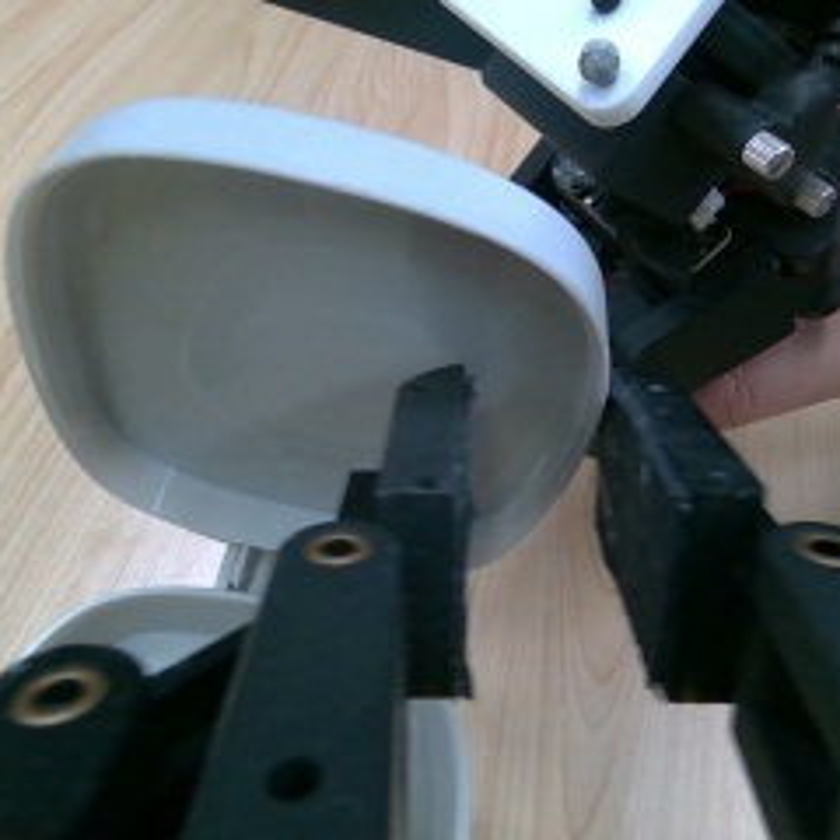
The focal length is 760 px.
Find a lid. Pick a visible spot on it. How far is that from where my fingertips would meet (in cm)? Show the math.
Where the fingertips would meet: pixel (526, 433), depth ≈ 11.2 cm
Lid: pixel (264, 257), depth ≈ 8.2 cm
Ahead = object depth - fingertip depth = 8.2 - 11.2 = -3.0 cm
Right of the fingertips ≈ -3.1 cm
Down from the fingertips ≈ -1.9 cm
Distance = √(ahead² + right² + down²) = √((-3.0)² + (-3.1)² + (-1.9)²) = 4.7 cm
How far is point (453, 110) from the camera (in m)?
0.39
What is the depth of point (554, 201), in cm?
17.6
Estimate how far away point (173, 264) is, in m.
0.08
